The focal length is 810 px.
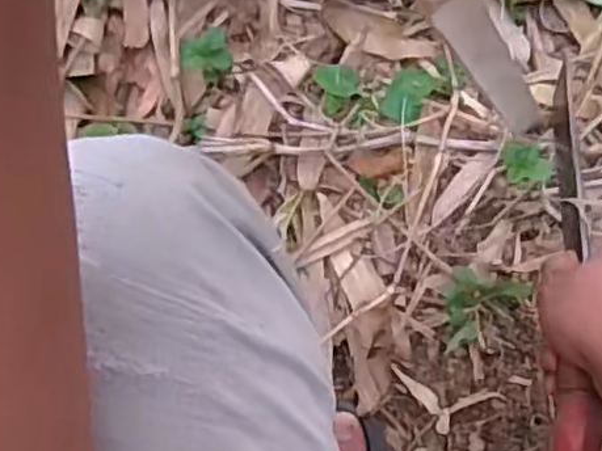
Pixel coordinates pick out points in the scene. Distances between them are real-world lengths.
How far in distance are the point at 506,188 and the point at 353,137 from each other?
0.135 m

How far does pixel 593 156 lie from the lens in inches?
25.43

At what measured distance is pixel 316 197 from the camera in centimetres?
68.3

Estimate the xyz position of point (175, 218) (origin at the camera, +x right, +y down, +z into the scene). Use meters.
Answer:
(-0.043, -0.002, 0.287)

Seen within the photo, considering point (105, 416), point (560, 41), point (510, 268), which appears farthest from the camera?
point (560, 41)

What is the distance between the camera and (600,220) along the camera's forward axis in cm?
64.9

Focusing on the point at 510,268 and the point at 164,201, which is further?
the point at 510,268

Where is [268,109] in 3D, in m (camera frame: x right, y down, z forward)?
(-0.027, -0.100, 0.713)

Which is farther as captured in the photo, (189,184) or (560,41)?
(560,41)

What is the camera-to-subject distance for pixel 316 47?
72.9 centimetres

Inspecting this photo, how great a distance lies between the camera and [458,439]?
2.086 feet

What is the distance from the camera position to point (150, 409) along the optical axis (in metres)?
0.278

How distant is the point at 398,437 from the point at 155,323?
0.409m

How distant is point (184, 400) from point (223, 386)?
0.015 metres

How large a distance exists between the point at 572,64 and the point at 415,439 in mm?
333

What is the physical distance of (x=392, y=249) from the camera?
665mm

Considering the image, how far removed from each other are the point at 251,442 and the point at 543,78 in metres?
0.491

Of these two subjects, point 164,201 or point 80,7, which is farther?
point 80,7

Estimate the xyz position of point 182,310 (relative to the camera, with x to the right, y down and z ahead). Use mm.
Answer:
(-40, 29, 284)

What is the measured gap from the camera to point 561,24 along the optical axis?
69.8 centimetres

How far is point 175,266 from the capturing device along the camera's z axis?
0.284m

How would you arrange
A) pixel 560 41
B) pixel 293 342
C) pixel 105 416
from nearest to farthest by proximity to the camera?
pixel 105 416, pixel 293 342, pixel 560 41

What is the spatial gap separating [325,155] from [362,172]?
0.034 m
